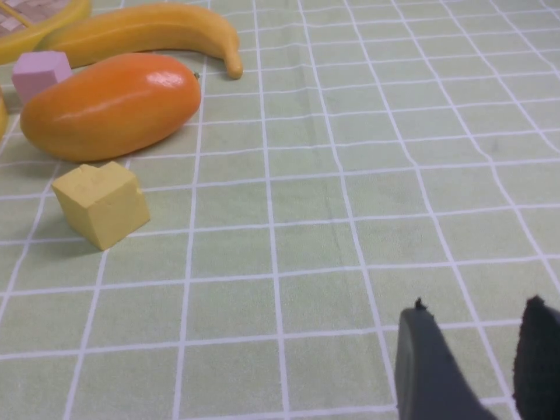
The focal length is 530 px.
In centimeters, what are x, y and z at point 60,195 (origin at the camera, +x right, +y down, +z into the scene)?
(-12.5, -0.8, 29.9)

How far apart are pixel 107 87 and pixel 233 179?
0.102 m

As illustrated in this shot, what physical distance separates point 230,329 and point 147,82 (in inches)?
7.27

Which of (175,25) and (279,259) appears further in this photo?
(175,25)

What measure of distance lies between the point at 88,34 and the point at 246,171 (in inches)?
8.81

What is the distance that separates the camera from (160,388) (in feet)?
0.787

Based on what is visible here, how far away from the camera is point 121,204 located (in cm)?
30.0

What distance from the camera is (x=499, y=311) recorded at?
0.875 ft

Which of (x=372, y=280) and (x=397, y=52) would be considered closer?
(x=372, y=280)

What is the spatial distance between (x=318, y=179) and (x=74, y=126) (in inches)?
6.40

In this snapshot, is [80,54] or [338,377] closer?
[338,377]

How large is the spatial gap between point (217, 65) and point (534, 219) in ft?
0.953

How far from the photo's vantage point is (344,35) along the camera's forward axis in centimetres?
50.4

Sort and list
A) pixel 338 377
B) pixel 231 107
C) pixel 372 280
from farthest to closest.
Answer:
pixel 231 107 → pixel 372 280 → pixel 338 377

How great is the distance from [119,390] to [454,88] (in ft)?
1.096

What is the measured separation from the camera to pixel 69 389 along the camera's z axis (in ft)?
0.789

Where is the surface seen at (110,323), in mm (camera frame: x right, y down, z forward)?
(-86, 58, 268)

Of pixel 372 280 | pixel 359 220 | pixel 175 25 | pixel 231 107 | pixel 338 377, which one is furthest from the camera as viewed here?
pixel 175 25

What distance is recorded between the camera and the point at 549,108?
39.9cm

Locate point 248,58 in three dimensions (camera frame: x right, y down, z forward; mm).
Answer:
(-29, -137, 480)

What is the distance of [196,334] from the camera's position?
261mm

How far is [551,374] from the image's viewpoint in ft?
0.333

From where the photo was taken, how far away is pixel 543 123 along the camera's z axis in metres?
0.385
